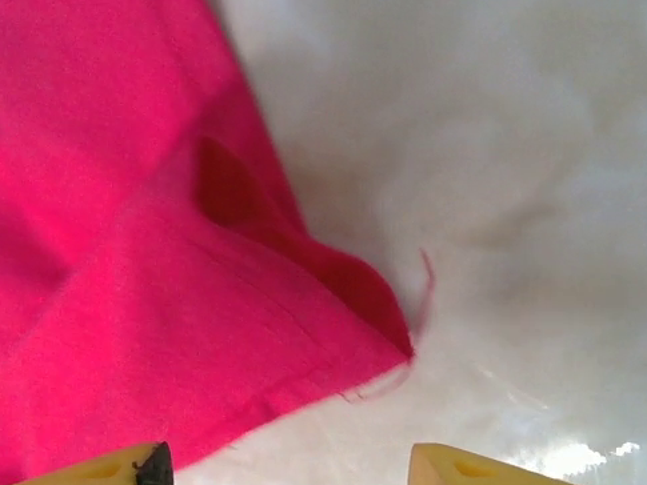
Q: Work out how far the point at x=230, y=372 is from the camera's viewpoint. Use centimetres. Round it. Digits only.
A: 14
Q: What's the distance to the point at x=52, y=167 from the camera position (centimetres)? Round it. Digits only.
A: 16
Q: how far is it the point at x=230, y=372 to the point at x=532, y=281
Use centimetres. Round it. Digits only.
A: 8
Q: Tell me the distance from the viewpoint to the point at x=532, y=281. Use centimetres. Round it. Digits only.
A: 12
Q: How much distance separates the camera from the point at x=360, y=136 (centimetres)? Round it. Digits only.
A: 13
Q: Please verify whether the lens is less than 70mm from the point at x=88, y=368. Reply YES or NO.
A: NO
